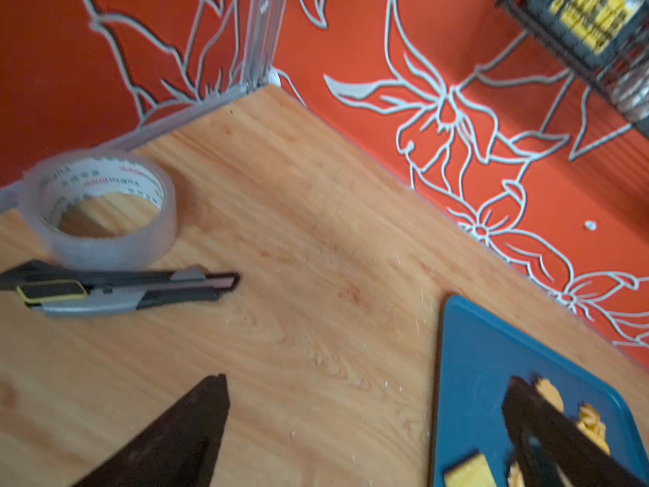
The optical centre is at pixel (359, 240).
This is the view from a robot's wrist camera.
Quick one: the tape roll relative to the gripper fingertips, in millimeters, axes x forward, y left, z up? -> (135, 245, 97)
